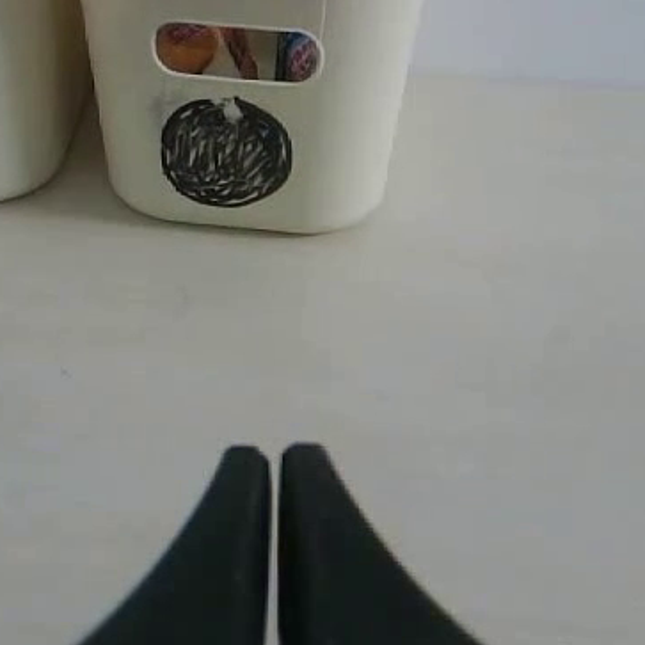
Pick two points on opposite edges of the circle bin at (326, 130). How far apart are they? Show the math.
Physical size ≈ 15.7 cm
Edges: (91, 57), (409, 57)
Apparent size = 409 − 91 = 318 px
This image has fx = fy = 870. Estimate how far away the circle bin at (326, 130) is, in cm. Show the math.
Depth = focal length × physical size / apparent size = 870 × 15.7 / 318 = 43.0 cm
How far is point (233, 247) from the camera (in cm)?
46.6
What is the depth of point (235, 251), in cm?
46.3
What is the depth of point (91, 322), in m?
0.412
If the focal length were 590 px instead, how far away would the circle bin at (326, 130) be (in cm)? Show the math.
Depth = focal length × physical size / apparent size = 590 × 15.7 / 318 = 29.1 cm
